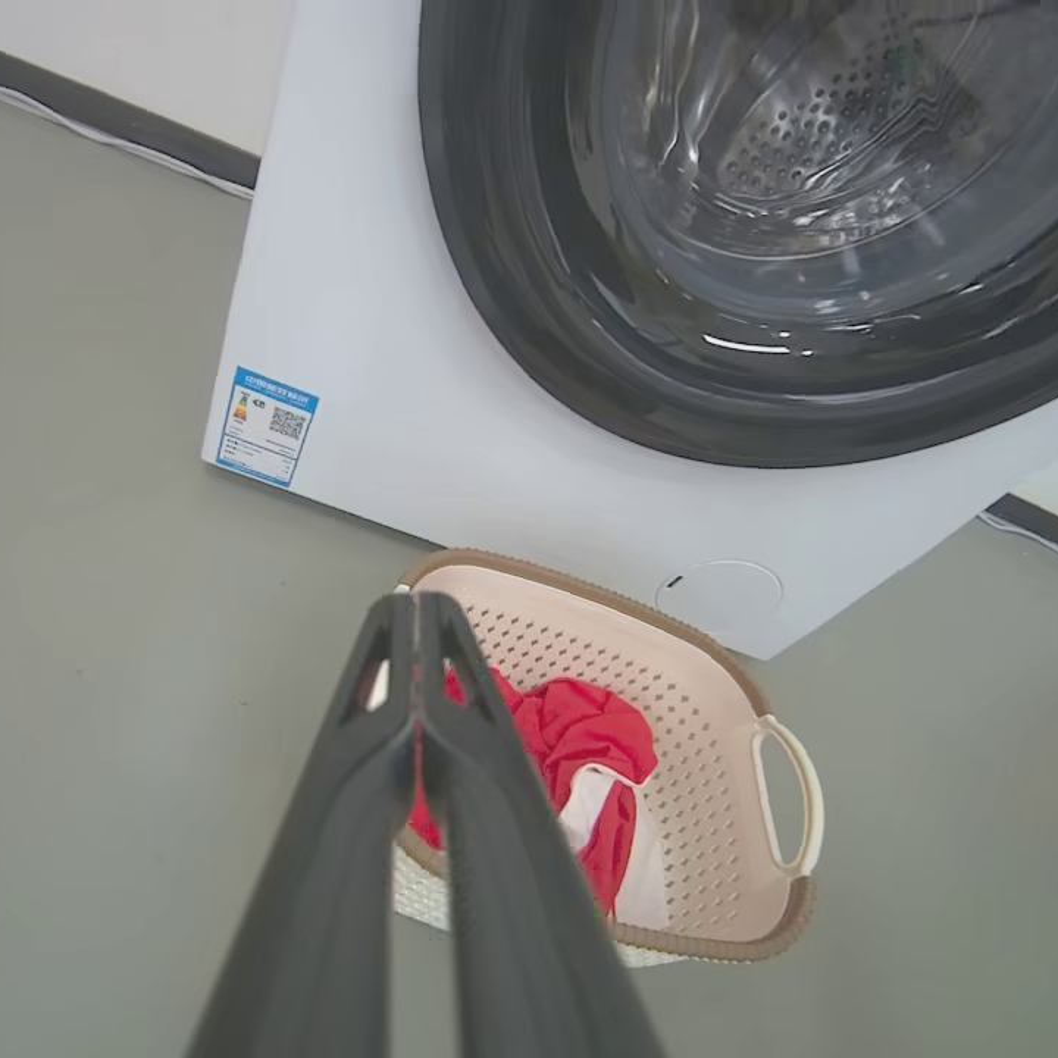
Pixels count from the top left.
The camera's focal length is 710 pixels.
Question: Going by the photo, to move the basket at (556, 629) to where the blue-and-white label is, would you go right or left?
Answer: Left

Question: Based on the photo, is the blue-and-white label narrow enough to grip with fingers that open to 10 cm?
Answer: Yes

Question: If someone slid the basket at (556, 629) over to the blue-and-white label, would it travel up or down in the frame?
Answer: Up

